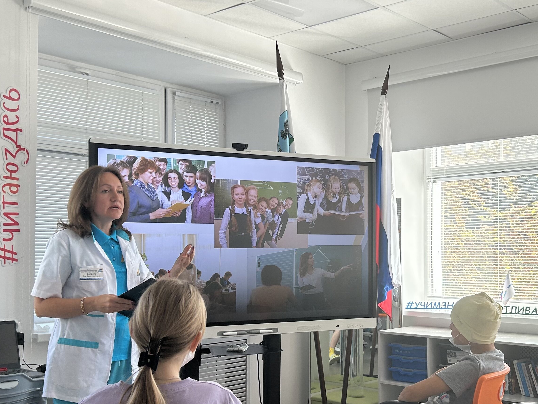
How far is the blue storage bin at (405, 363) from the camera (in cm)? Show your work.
Edge pixels: (389, 358), (427, 362)
Actual size ≈ 25.9 cm
Size in the image = √((427 - 389)² + (362 - 358)²) = 38 px
Focal length ≈ 630 px
Distance from the camera = focal length · actual size / size in the image = 630 · 25.9 / 38 = 429.4 cm
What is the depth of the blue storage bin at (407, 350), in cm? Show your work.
Edge pixels: (390, 349), (426, 352)
Actual size ≈ 24.9 cm
Size in the image = √((426 - 390)² + (352 - 349)²) = 36 px
Distance from the camera = focal length · actual size / size in the image = 630 · 24.9 / 36 = 435.8 cm
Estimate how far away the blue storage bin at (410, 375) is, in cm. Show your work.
Edge pixels: (391, 373), (427, 376)
Actual size ≈ 24.9 cm
Size in the image = √((427 - 391)² + (376 - 373)²) = 36 px
Distance from the camera = focal length · actual size / size in the image = 630 · 24.9 / 36 = 435.8 cm
